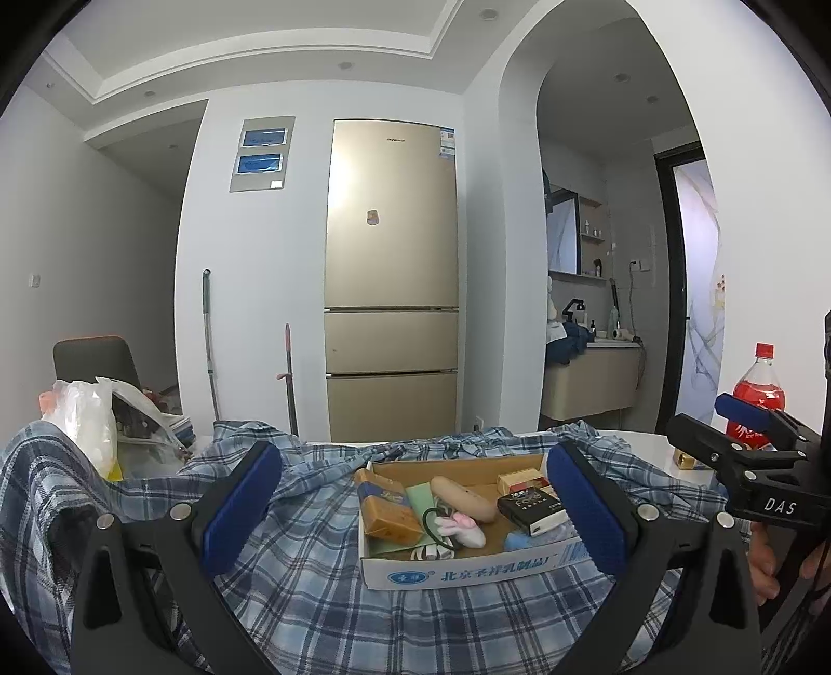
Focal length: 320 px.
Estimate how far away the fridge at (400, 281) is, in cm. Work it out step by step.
Physical span ≈ 51.6 cm
Edge pixels: (325, 281), (457, 281)
Span in the image = 457 − 325 = 132 px
Distance = focal length × physical span ÷ span in the image = 320 × 51.6 ÷ 132 = 125.1 cm
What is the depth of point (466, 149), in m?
1.69
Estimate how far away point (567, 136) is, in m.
1.77
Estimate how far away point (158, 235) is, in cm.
245.1
